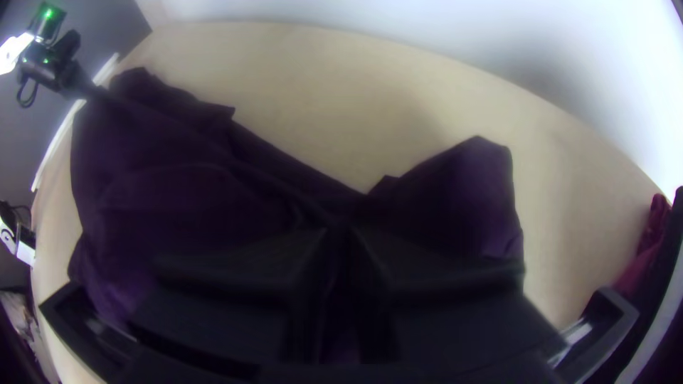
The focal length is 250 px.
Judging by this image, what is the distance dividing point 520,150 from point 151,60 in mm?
551

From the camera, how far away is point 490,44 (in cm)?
25.1

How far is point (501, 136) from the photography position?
14.1cm

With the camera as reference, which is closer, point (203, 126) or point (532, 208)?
point (532, 208)

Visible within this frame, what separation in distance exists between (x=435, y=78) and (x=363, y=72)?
5.9 cm

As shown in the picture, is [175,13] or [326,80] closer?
[326,80]

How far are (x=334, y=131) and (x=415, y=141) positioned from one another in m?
0.053

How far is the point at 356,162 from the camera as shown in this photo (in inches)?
5.80

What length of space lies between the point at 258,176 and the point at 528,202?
0.546 ft

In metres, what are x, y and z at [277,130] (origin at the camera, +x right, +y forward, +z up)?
(-0.047, 0.171, 0.023)

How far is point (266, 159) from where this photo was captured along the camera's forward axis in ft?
0.495

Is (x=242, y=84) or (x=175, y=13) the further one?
(x=175, y=13)

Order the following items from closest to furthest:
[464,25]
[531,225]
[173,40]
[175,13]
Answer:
[531,225], [464,25], [173,40], [175,13]

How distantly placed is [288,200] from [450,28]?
30.3cm

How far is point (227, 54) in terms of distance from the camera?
251mm

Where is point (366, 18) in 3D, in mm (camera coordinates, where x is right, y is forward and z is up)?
(38, 335, 228)

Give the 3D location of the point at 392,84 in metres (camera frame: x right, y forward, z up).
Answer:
(0.038, 0.178, 0.060)

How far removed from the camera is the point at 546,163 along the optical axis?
12.5cm

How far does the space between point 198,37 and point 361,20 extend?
10.72 inches

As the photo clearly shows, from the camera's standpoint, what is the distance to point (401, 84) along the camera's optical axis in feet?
0.584

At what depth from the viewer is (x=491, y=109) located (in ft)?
0.506

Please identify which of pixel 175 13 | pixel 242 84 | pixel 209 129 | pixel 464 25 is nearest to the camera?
pixel 209 129

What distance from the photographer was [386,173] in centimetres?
14.1
